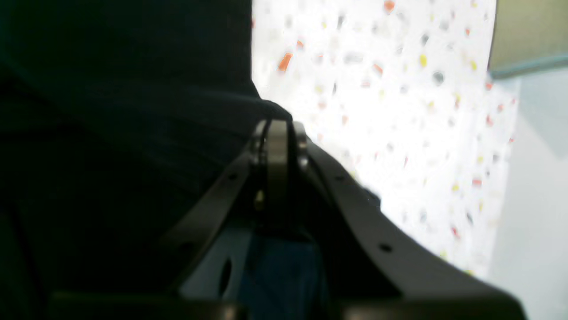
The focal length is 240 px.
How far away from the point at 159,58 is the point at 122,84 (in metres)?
0.030

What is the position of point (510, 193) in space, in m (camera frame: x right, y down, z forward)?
(0.247, 0.036, 0.262)

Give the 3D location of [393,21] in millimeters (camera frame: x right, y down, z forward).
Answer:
(101, -128, 224)

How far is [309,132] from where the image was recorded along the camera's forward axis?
21.1 cm

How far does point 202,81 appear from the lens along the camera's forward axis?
0.173 metres

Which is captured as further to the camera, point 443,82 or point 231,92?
point 443,82

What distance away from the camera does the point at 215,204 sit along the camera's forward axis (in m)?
0.073

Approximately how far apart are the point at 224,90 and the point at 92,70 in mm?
85

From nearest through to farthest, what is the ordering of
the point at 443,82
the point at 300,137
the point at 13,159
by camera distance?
the point at 300,137, the point at 13,159, the point at 443,82

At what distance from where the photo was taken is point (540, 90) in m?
0.263

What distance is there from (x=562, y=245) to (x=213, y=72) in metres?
0.431

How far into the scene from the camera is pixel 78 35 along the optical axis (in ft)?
0.509

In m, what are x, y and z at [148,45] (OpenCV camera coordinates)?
(-0.092, -0.078, 0.164)

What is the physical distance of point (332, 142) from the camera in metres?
0.217

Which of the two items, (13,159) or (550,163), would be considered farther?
(550,163)

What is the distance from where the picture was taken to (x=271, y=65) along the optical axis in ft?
0.662

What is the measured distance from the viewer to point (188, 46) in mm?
170

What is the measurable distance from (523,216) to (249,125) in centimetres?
31.8

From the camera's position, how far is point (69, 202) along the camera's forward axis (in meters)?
0.159

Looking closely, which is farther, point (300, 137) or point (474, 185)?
point (474, 185)

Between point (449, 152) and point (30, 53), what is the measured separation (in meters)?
0.343

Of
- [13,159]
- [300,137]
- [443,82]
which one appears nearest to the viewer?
[300,137]

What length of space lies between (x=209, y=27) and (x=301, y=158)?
0.136 meters
